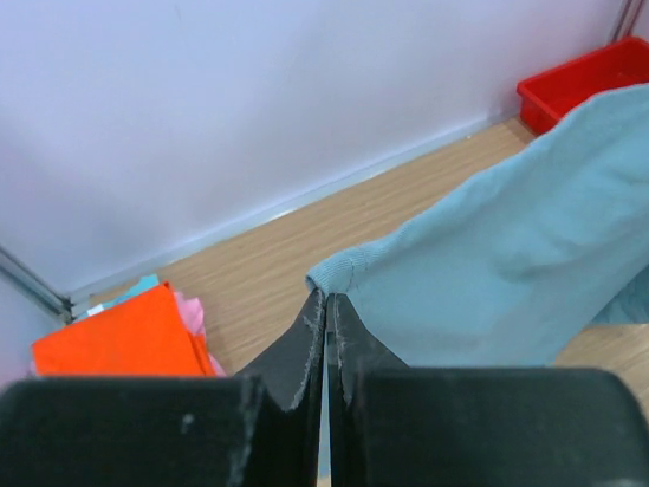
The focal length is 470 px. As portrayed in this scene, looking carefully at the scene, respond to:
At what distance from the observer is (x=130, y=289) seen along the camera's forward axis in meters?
0.822

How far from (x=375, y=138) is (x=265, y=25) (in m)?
0.307

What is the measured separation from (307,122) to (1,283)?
0.534 m

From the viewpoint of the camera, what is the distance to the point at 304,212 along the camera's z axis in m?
0.857

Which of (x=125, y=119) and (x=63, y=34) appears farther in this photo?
(x=125, y=119)

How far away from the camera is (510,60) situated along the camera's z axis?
0.855 metres

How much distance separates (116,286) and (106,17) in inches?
18.07

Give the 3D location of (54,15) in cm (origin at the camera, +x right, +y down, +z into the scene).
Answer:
(-30.3, -25.6, 52.6)

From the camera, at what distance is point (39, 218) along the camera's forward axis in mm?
701

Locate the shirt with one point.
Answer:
[527,239]

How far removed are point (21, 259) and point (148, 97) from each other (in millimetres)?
344

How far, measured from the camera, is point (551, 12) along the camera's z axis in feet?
2.667

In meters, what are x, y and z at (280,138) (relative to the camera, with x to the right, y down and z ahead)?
(-0.072, -0.174, 0.772)

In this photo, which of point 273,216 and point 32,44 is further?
point 273,216

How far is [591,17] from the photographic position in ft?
2.831

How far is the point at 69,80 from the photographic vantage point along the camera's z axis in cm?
58.0

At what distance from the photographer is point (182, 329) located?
0.637m

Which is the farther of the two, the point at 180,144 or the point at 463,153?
the point at 463,153
